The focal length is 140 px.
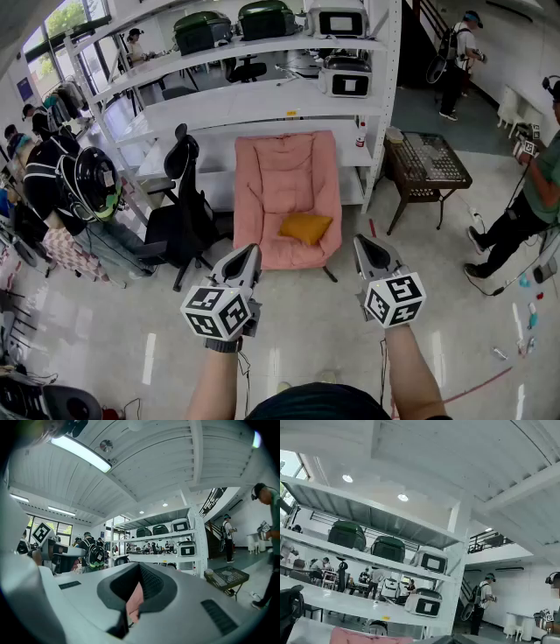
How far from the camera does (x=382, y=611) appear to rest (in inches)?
42.31

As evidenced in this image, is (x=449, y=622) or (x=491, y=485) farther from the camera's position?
(x=491, y=485)

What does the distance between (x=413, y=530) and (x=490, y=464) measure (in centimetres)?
129.6

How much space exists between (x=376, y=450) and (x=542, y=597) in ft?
16.593

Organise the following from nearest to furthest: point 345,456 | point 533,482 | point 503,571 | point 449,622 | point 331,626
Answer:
point 449,622 < point 331,626 < point 533,482 < point 345,456 < point 503,571

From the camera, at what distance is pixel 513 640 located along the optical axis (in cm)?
241.7

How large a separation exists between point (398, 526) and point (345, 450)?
4.720 ft

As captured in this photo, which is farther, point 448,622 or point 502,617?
point 502,617

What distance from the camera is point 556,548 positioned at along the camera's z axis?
91.15 inches

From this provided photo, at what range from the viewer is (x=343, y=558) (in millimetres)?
1585

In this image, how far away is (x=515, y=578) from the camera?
381.8cm

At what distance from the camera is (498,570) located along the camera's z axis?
458.4cm

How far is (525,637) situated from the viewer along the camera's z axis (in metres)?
2.380

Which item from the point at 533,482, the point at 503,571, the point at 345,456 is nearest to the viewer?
the point at 533,482

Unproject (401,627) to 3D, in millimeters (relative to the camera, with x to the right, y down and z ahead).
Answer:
(-554, 2372, 3040)

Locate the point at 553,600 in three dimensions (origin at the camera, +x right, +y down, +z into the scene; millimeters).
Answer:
(3528, 1709, 2372)

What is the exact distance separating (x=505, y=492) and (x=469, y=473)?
60.2 cm

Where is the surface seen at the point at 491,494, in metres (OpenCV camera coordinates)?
(1.119, -0.648, 2.083)

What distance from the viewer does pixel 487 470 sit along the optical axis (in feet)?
5.703

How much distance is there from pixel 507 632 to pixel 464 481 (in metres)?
4.353

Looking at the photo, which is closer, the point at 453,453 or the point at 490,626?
the point at 453,453

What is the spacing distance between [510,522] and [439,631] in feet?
7.710

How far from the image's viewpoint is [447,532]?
1340mm
